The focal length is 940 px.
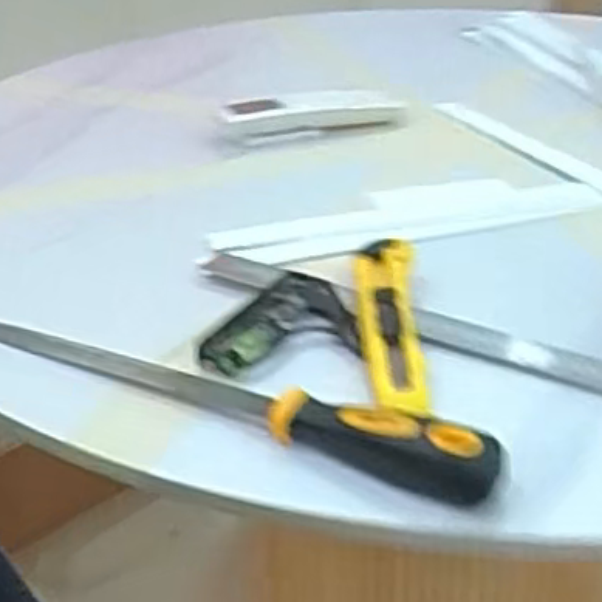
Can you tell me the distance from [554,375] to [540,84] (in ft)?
1.88

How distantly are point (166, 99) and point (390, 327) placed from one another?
0.47 meters

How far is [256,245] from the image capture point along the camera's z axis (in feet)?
2.07

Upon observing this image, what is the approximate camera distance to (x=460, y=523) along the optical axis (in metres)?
0.41

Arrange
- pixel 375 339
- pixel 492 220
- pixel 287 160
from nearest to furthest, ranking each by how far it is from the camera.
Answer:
pixel 375 339, pixel 492 220, pixel 287 160

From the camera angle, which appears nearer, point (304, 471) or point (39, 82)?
point (304, 471)

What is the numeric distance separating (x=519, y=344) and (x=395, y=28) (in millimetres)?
771

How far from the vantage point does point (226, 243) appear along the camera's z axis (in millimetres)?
632

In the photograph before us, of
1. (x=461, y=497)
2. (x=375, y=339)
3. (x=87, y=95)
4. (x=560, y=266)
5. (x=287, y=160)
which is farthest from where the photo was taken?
(x=87, y=95)

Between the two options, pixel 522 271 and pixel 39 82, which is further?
pixel 39 82

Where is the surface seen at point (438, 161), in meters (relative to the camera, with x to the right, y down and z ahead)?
(0.116, -0.117, 0.776)

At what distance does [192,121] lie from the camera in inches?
33.52

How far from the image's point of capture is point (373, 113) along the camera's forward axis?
0.82 metres

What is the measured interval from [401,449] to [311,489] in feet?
0.14

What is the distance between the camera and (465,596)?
0.86 metres

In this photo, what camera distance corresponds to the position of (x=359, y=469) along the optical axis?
0.43 m

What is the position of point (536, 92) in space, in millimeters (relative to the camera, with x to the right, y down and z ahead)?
(254, -225, 982)

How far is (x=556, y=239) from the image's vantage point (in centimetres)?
62.6

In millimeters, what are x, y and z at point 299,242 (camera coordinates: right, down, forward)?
(-1, -41, 629)

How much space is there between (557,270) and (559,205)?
4.31 inches

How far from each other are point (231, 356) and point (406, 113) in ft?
1.35

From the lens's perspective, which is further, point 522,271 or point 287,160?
point 287,160

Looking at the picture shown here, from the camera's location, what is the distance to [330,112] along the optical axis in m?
0.81
